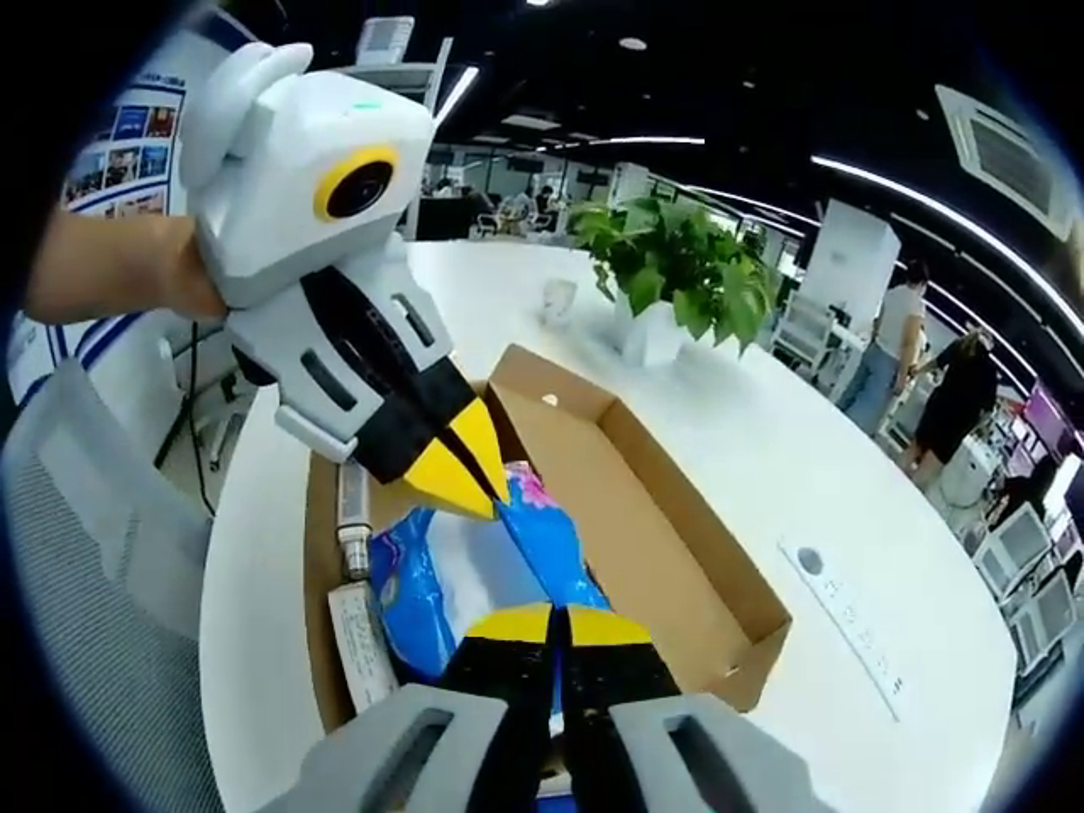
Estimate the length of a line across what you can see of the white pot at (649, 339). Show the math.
Real size ≈ 13.2 cm
Edges: (613, 326), (683, 341)
Size in the image = √((683 - 613)² + (341 - 326)²) = 72 px
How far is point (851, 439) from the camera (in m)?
0.609
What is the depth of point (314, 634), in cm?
12.5
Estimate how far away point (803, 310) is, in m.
2.422
